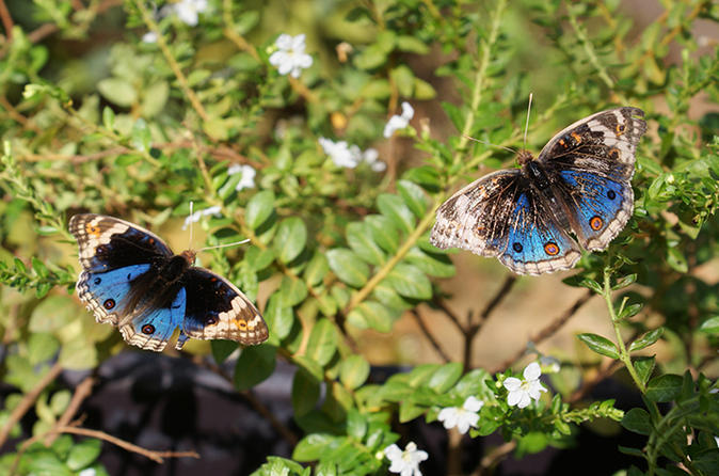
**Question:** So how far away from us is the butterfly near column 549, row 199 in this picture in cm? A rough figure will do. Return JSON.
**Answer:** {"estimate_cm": 20}

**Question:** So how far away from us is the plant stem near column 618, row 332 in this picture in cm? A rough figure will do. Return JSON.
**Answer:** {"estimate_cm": 17}

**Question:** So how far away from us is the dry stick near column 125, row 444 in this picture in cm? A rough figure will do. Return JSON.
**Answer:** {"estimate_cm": 22}

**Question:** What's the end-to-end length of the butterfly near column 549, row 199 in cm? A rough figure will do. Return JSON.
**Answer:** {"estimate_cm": 6}

